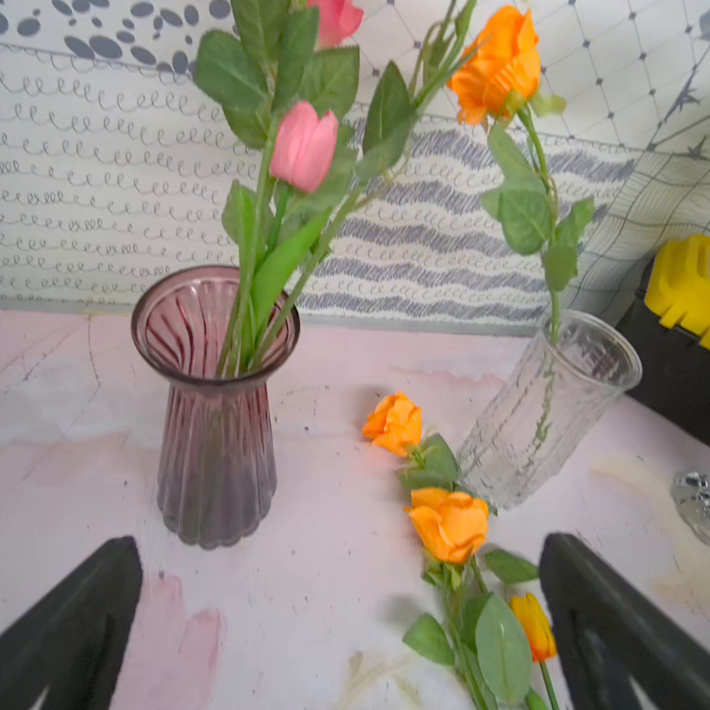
**Question:** Say the depth of the pink tulip at x=307, y=136. No need to be exact.
**Answer:** 228mm.

**Question:** Teleop here, how wide is the pink tulip at x=307, y=136 so I can set the jaws? No need to be exact.
**Answer:** 32mm.

